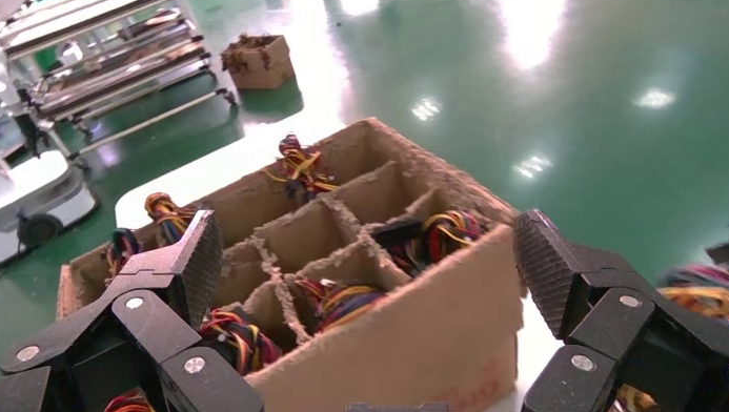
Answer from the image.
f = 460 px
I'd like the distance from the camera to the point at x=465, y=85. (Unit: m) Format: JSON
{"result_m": 2.791}

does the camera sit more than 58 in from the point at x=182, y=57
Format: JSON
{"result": true}

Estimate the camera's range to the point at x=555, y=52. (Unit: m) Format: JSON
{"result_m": 2.853}

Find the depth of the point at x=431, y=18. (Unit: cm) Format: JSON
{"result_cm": 371.6}

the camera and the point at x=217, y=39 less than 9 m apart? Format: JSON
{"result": true}

